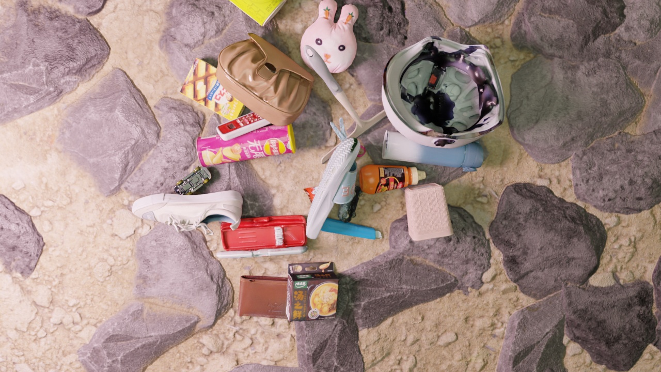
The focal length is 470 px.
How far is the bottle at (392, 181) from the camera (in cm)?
106.8
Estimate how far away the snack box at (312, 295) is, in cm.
110.5
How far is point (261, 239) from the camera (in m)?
1.025
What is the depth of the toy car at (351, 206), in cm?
108.7
